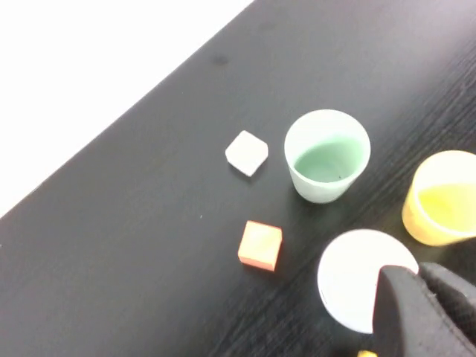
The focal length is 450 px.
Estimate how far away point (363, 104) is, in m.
0.563
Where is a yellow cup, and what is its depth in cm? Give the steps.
Position in the image: (439, 213)
Opposite edges: (439, 152), (439, 245)
Apparent size = 245 - 152 = 93 px
Actual size ≈ 9.5 cm
Distance = focal length × actual size / apparent size = 450 × 9.5 / 93 = 46.0 cm
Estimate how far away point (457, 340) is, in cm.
7.7
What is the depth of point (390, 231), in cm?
49.3
